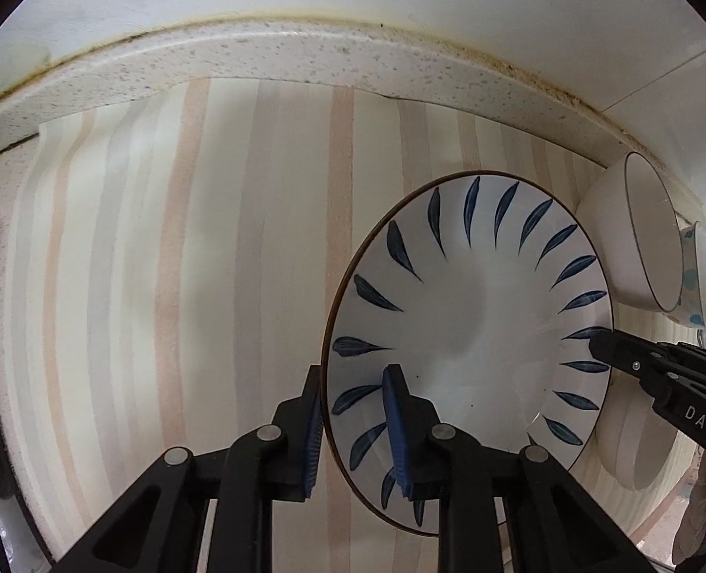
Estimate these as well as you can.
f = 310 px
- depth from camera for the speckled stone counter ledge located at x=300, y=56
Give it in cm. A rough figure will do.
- ~14 cm
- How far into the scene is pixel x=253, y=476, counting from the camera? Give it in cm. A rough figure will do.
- ~6 cm
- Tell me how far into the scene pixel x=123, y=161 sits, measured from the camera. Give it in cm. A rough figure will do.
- ~13 cm
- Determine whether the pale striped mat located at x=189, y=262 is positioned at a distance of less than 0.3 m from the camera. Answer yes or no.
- Yes
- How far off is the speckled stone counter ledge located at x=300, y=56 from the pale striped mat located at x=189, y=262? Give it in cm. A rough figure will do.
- ~13 cm
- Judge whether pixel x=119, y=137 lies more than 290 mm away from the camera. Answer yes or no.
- No
